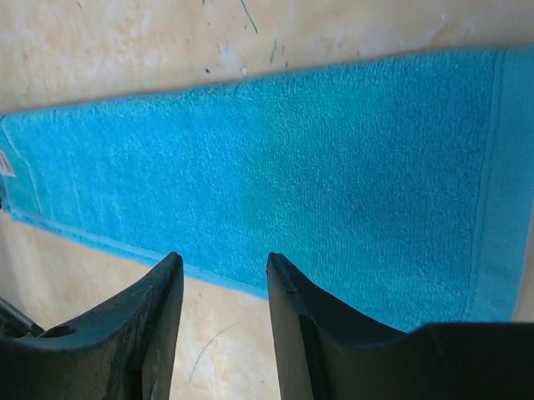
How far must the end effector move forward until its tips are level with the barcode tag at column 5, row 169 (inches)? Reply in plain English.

In the gripper's forward direction, the gap from the tips to the barcode tag at column 5, row 169 measures 8.6 inches.

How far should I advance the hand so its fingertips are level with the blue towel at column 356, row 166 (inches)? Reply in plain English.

For the fingertips to be even with the blue towel at column 356, row 166, the arm must advance 1.5 inches.

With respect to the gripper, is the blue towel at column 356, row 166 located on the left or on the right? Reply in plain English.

Relative to the gripper, the blue towel at column 356, row 166 is on the right.

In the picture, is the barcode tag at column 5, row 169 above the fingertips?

Yes.

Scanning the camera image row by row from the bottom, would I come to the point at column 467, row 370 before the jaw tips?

Yes.

